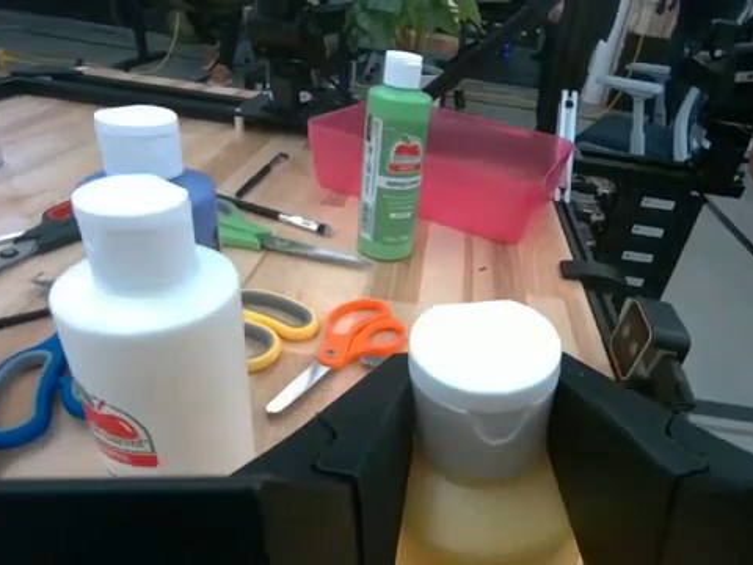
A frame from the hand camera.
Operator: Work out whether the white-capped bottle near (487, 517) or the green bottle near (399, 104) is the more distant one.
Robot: My answer is the green bottle.
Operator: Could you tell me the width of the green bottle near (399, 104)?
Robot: About 47 mm across.
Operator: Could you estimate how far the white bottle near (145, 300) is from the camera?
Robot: I'd estimate 133 mm.
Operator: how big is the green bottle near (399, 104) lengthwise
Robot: It's 163 mm long.
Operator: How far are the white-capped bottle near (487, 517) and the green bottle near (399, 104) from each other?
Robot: About 338 mm, straight-line.
